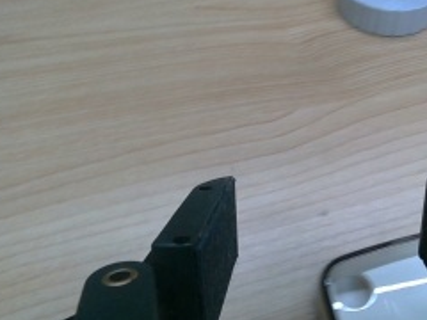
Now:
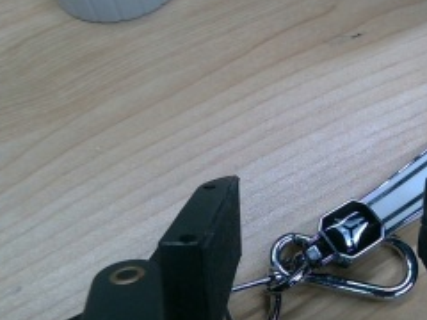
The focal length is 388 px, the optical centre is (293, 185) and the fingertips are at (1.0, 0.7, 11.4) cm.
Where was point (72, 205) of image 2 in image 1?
[361, 163]
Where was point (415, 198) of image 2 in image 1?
out of view
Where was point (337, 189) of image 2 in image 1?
out of view
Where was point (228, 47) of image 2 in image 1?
out of view
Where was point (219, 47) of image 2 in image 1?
out of view
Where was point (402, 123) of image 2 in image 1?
out of view
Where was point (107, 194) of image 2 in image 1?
[388, 161]
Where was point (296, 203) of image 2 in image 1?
out of view
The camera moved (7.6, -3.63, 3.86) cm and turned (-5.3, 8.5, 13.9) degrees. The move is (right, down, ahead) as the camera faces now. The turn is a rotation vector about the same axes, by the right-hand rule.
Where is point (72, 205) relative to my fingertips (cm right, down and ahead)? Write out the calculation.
Match in image 1: (361, 163)
Lens distortion: small
Without the rotation = (361, 163) rotated by (5.3, -8.5, -13.9) degrees = (292, 119)
Shift in x = 292 − 72 = 220 px
Pixels from centre = 292 − 293 = -1 px
Depth = (focal length × move right − pixels from centre × move ahead) / shift = (388 × 7.6 − (-1) × 3.86) / 220 = (2948.8 − (-3.86)) / 220 = 2952.66 / 220 = 13.4 cm
Right of the camera = (x − centre x) × depth / focal length = (72 − 293) × 13.4 / 388 = -7.6 cm
Down from the camera = (y − centre y) × depth / focal length = (205 − 185) × 13.4 / 388 = 0.7 cm
Offset = (right, down, depth) − fingertips = (-7.6, 0.7, 13.4) − (1.0, 0.7, 11.4) = (-8.6, 0.0, 2.0) cm
Between the fingers? no
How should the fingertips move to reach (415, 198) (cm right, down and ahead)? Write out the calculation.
Match in image 1: out of view, so can't triangulate
Estimated depth ≈ 12.5 cm
Right of the camera = (x − centre x) × depth / focal length = (415 − 293) × 12.5 / 388 = 3.9 cm
Down from the camera = (y − centre y) × depth / focal length = (198 − 185) × 12.5 / 388 = 0.4 cm
Offset = (right, down, depth) − fingertips = (3.9, 0.4, 12.5) − (1.0, 0.7, 11.4) = (2.9, -0.3, 1.1) cm
Between the fingers? maybe
